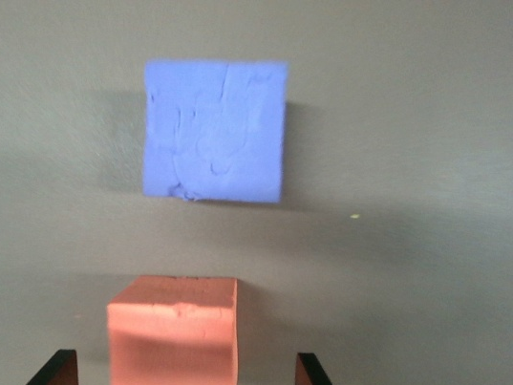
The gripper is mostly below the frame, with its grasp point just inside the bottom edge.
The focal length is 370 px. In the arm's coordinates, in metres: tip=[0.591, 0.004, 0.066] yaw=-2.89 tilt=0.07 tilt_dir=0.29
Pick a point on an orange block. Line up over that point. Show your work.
Orange block: at (174, 350)
Where the gripper would land: (190, 362)
Offset right in the image ≈ -0.007 m
Offset up in the image ≈ 0.007 m
Image right, in the arm's axes = (cos(yaw), sin(yaw)) = (cos(-2.89), sin(-2.89)) = (-0.969, -0.249)
Image up, in the arm's axes = (-sin(yaw), cos(yaw)) = (0.249, -0.969)
Move = offset right × image right + offset up × image up = -0.007 × (-0.969, -0.249) + 0.007 × (0.249, -0.969) = (0.009, -0.005) m
Goal = tip + move = (0.591, 0.004) + (0.009, -0.005) = (0.600, -0.001) m
Length of the move = √(0.009² + (-0.005)²) = 0.010 m
Lined up before moving (within 0.02 m)? 0.010 < 0.02, so yes
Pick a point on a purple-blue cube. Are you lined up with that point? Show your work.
Purple-blue cube: at (215, 129)
Where the gripper would land: (190, 362)
Offset right in the image ≈ 0.014 m
Offset up in the image ≈ 0.108 m
Image right, in the arm's axes = (cos(yaw), sin(yaw)) = (cos(-2.89), sin(-2.89)) = (-0.969, -0.249)
Image up, in the arm's axes = (-sin(yaw), cos(yaw)) = (0.249, -0.969)
Move = offset right × image right + offset up × image up = 0.014 × (-0.969, -0.249) + 0.108 × (0.249, -0.969) = (0.013, -0.108) m
Goal = tip + move = (0.591, 0.004) + (0.013, -0.108) = (0.604, -0.104) m
Length of the move = √(0.013² + (-0.108)²) = 0.109 m
Lined up (within 0.02 m)? 0.109 ≥ 0.02, so no
